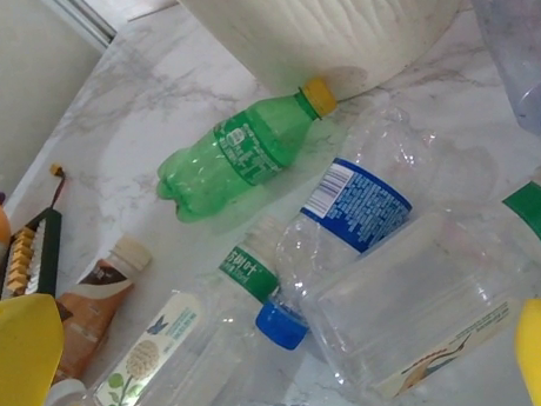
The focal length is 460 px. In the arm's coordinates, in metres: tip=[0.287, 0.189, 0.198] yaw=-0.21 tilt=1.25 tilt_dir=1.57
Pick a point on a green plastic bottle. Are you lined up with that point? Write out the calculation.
Green plastic bottle: at (258, 141)
Spot straight below the gripper: below the image
Gap right in the image: about -0.105 m
Gap up in the image: about 0.206 m
Image right, in the arm's axes = (cos(yaw), sin(yaw)) = (cos(-0.21), sin(-0.21)) = (0.978, -0.208)
Image up, in the arm's axes = (-sin(yaw), cos(yaw)) = (0.208, 0.978)
Move = gap right * image right + gap up * image up = -0.105 * (0.978, -0.208) + 0.206 * (0.208, 0.978) = (-0.060, 0.223) m
Goal = tip + move = (0.287, 0.189) + (-0.060, 0.223) = (0.227, 0.412) m
Length of the move = sqrt((-0.060)^2 + 0.223^2) = 0.231 m
Lined up (within 0.02 m)? 0.231 >= 0.02, so no
